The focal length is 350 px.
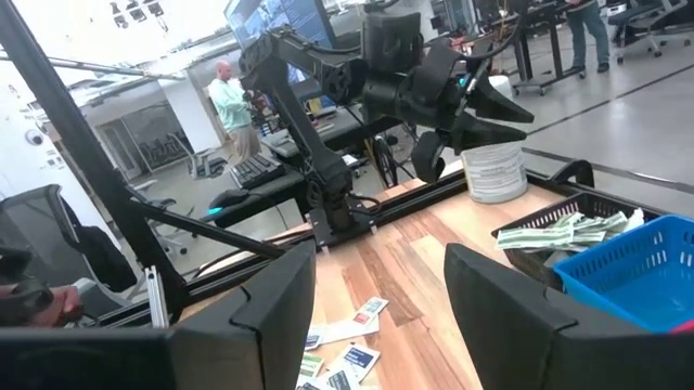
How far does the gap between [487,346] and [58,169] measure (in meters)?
4.423

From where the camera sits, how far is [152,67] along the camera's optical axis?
13.036ft

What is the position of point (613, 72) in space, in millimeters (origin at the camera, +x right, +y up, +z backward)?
(3155, 1471, -4147)

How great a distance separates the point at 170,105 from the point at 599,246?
14.852ft

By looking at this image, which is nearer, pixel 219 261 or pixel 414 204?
pixel 414 204

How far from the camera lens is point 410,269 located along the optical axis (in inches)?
22.10

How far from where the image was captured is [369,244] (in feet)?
2.235

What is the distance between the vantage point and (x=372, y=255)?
0.640m

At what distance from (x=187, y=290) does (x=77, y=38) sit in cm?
421.6

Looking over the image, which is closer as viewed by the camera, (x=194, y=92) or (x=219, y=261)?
(x=219, y=261)

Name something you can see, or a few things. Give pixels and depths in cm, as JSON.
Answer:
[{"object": "black bin", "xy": [564, 251], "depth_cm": 41.4}]

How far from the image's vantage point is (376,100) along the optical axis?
1.520 ft

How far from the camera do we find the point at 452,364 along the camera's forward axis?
0.376 meters

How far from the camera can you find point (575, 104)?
3.588 meters

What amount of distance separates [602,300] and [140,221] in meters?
0.685

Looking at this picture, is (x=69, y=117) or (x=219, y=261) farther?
(x=219, y=261)

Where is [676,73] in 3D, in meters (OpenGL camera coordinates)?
(3.263, 1.219, -3.478)

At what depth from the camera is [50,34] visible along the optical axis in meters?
3.458
